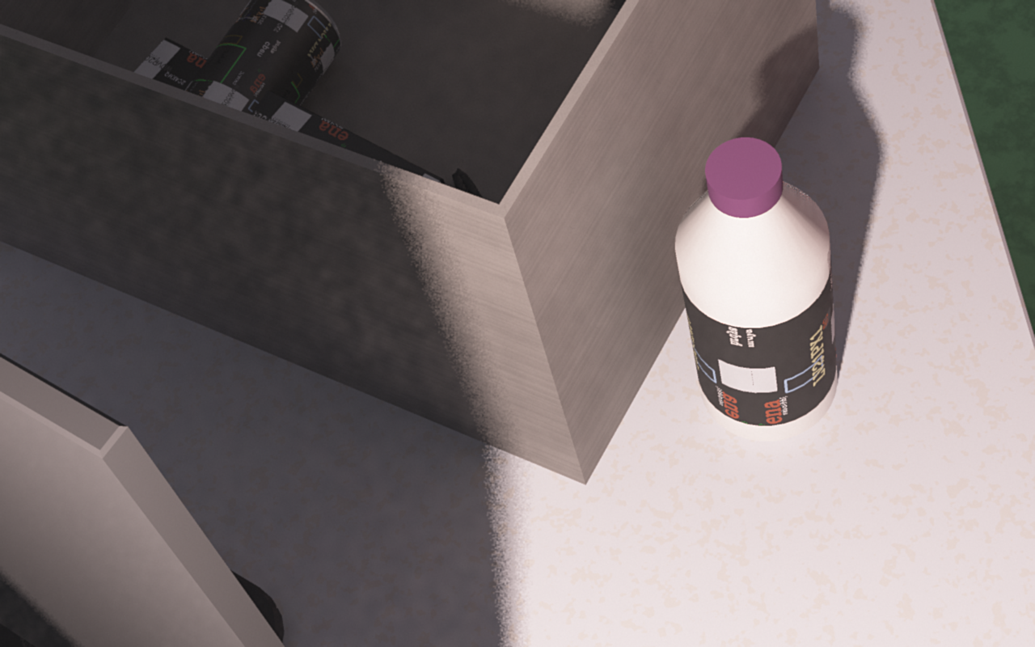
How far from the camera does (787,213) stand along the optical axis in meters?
0.781

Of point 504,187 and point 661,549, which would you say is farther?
point 504,187

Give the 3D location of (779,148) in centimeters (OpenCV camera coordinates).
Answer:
(13.2, -8.8, 97.6)

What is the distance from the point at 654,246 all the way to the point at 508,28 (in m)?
0.224

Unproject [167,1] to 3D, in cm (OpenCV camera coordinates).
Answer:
(-19.7, -18.1, 109.5)

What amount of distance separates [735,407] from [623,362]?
55 millimetres

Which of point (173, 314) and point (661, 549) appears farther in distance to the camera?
point (173, 314)

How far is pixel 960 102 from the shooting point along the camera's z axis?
973mm

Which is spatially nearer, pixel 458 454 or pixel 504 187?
pixel 458 454

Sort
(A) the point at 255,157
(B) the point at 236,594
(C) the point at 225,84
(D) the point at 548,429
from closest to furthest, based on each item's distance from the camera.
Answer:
(B) the point at 236,594, (A) the point at 255,157, (D) the point at 548,429, (C) the point at 225,84

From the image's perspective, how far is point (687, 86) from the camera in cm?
83.6

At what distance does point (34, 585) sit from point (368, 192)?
21.9cm

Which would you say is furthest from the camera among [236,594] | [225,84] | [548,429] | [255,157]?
[225,84]

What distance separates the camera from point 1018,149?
170.6 centimetres

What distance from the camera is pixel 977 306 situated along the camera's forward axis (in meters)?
0.911

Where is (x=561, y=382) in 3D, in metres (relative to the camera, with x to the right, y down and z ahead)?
(0.019, 0.025, 0.823)

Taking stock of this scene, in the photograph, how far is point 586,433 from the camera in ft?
2.865

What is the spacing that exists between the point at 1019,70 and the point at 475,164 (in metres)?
0.898

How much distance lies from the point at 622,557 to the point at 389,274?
17.4 centimetres

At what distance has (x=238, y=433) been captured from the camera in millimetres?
943

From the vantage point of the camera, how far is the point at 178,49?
101.6 centimetres

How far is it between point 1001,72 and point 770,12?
35.99 inches

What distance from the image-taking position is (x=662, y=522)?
0.881m
